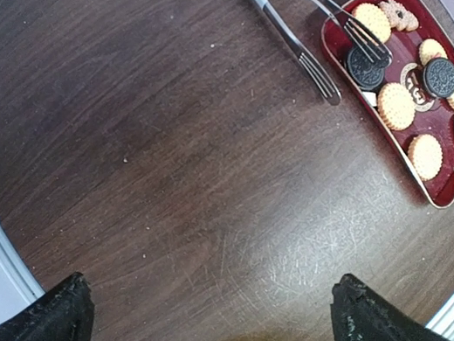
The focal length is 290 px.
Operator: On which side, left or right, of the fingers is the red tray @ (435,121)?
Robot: right
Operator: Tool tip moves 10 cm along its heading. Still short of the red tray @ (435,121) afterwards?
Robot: yes
